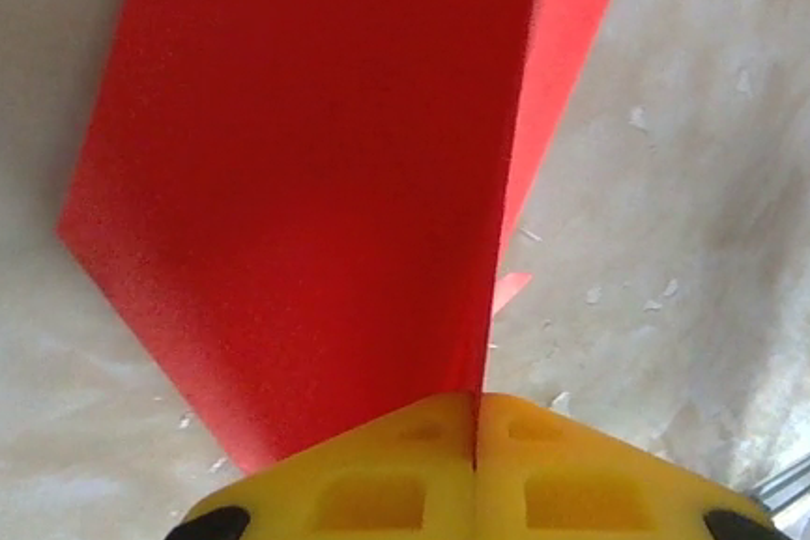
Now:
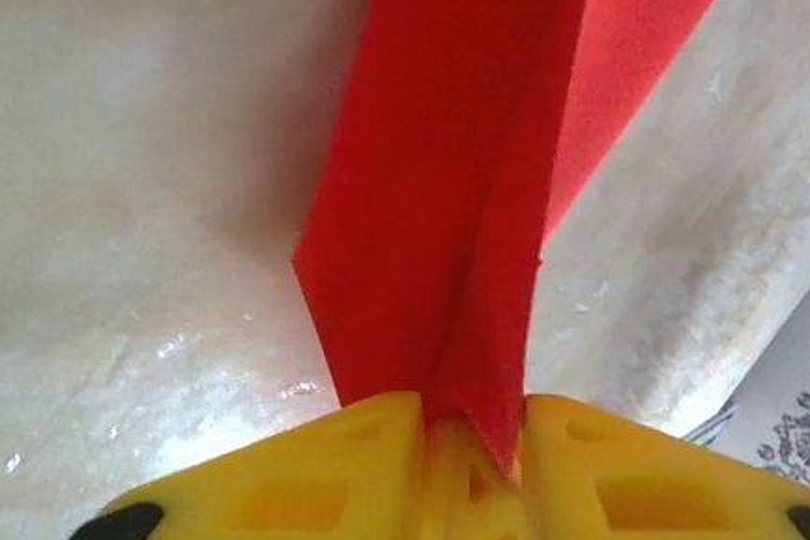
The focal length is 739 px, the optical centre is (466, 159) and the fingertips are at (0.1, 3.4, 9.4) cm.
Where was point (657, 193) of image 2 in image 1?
[708, 190]
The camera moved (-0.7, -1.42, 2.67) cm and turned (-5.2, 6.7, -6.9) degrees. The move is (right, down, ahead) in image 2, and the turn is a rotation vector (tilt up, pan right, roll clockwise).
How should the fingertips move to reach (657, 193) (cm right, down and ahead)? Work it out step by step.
In image 1: (708, 190)
Lens distortion: small
Corrected for the turn = (708, 190) rotated by (5.2, -6.7, 6.9) degrees = (614, 146)
Shift in y = 146 - 193 = -47 px
Pixels from centre = 146 - 159 = -13 px
Depth = (focal length * move down - pixels from centre * move ahead) / shift = (739 * (-1.42) - (-13) * 2.67) / (-47) = (-1049.38 - (-34.71)) / (-47) = -1014.67 / (-47) = 21.6 cm
Right of the camera = (x - centre x) * depth / focal length = (657 - 466) * 21.6 / 739 = 5.6 cm
Down from the camera = (y - centre y) * depth / focal length = (193 - 159) * 21.6 / 739 = 1.0 cm
Offset = (right, down, depth) - fingertips = (5.6, 1.0, 21.6) - (0.1, 3.4, 9.4) = (5.5, -2.4, 12.2) cm
Between the fingers? no
